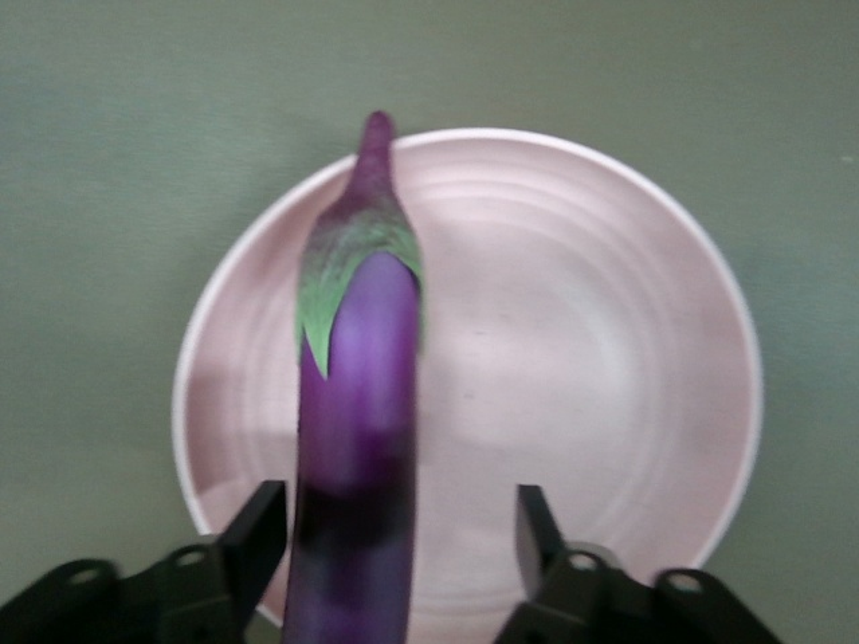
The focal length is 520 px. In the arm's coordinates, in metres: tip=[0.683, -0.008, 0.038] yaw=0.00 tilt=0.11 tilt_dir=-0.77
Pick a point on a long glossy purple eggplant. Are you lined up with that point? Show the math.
Long glossy purple eggplant: pixel (357, 443)
Going straight down, the gripper lands at: (401, 524)
Offset right in the picture ~ -0.010 m
Offset up in the picture ~ 0.038 m
Picture right, in the arm's axes = (cos(yaw), sin(yaw)) = (cos(0.00), sin(0.00)) = (1.000, 0.000)
Picture up, in the arm's axes = (-sin(yaw), cos(yaw)) = (0.000, 1.000)
Move = offset right * picture right + offset up * picture up = -0.010 * (1.000, 0.000) + 0.038 * (0.000, 1.000) = (-0.010, 0.038) m
New position = tip + move = (0.683, -0.008) + (-0.010, 0.038) = (0.673, 0.030) m
Length of the move = sqrt((-0.010)**2 + 0.038**2) = 0.039 m
Lined up (within 0.02 m)? 0.039 >= 0.02, so no
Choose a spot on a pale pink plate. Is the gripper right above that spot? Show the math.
Pale pink plate: pixel (591, 336)
Going straight down, the gripper lands at: (401, 524)
Offset right in the picture ~ 0.071 m
Offset up in the picture ~ 0.053 m
Picture right, in the arm's axes = (cos(yaw), sin(yaw)) = (cos(0.00), sin(0.00)) = (1.000, 0.000)
Picture up, in the arm's axes = (-sin(yaw), cos(yaw)) = (0.000, 1.000)
Move = offset right * picture right + offset up * picture up = 0.071 * (1.000, 0.000) + 0.053 * (0.000, 1.000) = (0.071, 0.053) m
New position = tip + move = (0.683, -0.008) + (0.071, 0.053) = (0.754, 0.045) m
Length of the move = sqrt(0.071**2 + 0.053**2) = 0.089 m
Lined up (within 0.02 m)? 0.089 >= 0.02, so no
